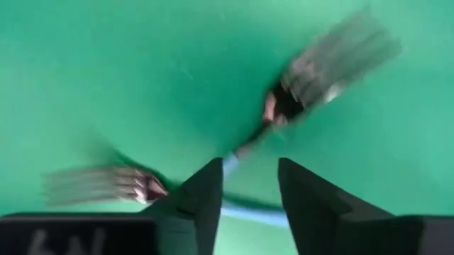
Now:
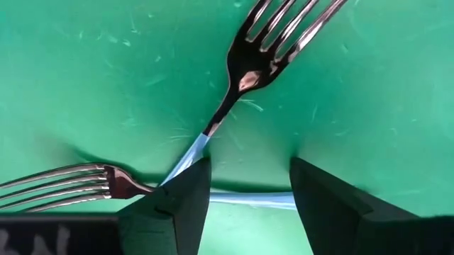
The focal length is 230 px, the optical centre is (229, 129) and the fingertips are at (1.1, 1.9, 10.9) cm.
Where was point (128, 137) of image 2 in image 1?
[166, 148]
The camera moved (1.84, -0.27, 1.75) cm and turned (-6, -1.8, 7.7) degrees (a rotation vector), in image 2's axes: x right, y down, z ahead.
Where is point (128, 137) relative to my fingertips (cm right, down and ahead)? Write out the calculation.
In image 1: (166, 148)
Lens distortion: small
With the camera's turn undone = (166, 148) rotated by (6, 1.8, -7.7) degrees = (175, 132)
Parallax in x = 175 − 128 = 47 px
Pixels from centre = 175 − 229 = -54 px
Depth = (focal length × move right − pixels from centre × move ahead) ÷ parallax = (230 × 1.84 − (-54) × 1.75) ÷ 47 = (423.2 − (-94.5)) ÷ 47 = 517.7 ÷ 47 = 11.0 cm
Right of the camera = (x − centre x) × depth ÷ focal length = (128 − 229) × 11.0 ÷ 230 = -4.8 cm
Down from the camera = (y − centre y) × depth ÷ focal length = (137 − 129) × 11.0 ÷ 230 = 0.4 cm
Offset = (right, down, depth) − fingertips = (-4.8, 0.4, 11.0) − (1.1, 1.9, 10.9) = (-5.9, -1.5, 0.1) cm
Is that point where the fingertips would close? no
